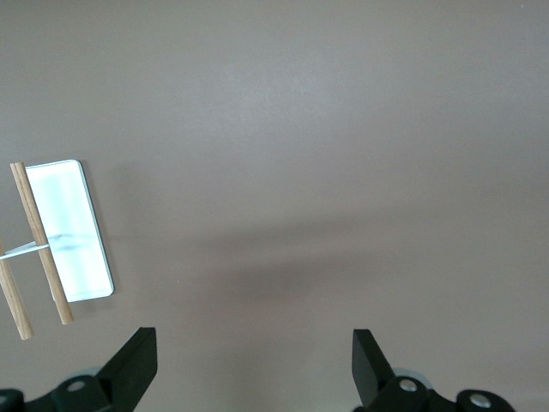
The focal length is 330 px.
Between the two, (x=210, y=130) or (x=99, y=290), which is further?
(x=99, y=290)

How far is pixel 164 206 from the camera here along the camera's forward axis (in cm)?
56.0

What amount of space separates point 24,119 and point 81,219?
0.182 meters

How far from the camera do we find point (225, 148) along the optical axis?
54.3 centimetres

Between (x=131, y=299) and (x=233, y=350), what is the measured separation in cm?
20.6

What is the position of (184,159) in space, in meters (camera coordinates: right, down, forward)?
(-0.153, -0.083, 0.546)

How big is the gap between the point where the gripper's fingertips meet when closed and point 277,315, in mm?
448

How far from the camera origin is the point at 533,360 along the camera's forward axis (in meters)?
0.606

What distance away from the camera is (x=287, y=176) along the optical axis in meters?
0.550

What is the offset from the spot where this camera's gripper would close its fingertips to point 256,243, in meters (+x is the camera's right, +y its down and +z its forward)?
(-0.026, -0.005, 0.406)

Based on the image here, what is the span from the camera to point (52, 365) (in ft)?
2.018

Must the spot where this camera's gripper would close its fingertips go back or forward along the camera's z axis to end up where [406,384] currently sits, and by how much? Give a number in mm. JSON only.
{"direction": "back", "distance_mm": 61}

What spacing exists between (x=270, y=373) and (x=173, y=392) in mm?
188

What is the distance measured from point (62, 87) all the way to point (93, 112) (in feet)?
0.204

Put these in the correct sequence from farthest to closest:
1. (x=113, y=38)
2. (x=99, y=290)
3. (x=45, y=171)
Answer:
(x=99, y=290)
(x=45, y=171)
(x=113, y=38)

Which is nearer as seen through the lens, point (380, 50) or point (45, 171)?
point (380, 50)

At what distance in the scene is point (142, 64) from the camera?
520mm

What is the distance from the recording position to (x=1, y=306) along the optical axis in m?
0.596

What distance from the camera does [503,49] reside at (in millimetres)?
513

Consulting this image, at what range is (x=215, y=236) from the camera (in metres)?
0.569

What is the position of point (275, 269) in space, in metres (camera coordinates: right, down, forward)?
(-0.002, 0.105, 0.579)

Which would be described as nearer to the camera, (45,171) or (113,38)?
(113,38)

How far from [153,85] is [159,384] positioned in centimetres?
53.6

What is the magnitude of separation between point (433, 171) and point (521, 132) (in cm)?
15.1

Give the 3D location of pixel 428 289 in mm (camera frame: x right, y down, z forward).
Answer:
(267, 141, 583)

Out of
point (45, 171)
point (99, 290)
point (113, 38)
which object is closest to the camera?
point (113, 38)

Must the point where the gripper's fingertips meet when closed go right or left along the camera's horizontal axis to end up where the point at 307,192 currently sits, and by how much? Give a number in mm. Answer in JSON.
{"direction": "right", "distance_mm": 61}
